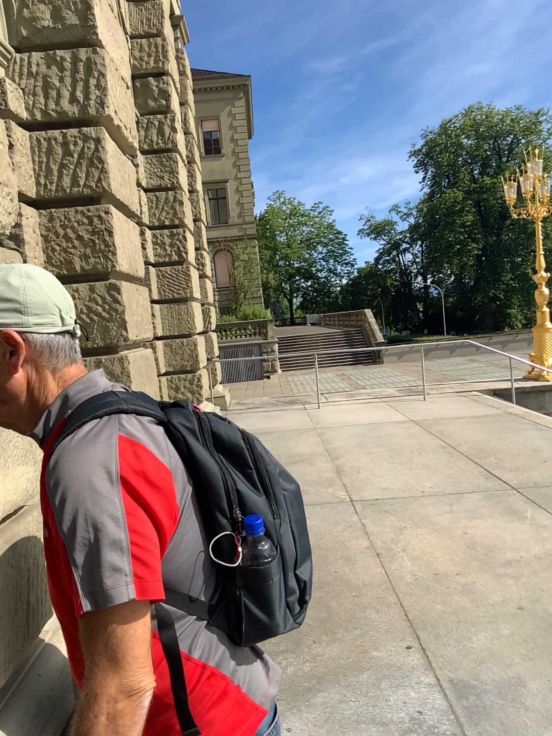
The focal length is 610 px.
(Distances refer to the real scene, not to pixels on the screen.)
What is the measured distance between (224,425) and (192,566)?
22 centimetres

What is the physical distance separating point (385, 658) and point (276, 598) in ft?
7.06

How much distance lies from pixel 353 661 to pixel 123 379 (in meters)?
2.33

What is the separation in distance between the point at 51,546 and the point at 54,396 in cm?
23

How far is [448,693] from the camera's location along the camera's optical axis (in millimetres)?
2525

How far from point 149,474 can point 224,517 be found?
157 mm

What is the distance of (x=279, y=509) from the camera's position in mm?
987

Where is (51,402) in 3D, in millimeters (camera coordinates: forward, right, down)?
(995, -363, 69)

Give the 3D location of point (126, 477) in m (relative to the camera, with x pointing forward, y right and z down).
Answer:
(0.86, -0.21, 0.16)

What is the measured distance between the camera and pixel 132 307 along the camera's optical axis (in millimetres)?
4285

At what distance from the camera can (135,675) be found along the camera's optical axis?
82cm

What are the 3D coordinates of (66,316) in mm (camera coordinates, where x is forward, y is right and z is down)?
(975, -332, -70)

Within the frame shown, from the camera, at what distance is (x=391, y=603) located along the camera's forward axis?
129 inches

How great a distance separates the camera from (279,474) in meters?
1.02

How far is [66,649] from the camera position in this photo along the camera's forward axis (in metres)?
0.92

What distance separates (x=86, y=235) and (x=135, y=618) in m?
3.74

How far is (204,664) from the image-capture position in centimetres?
93

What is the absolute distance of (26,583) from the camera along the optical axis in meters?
2.09
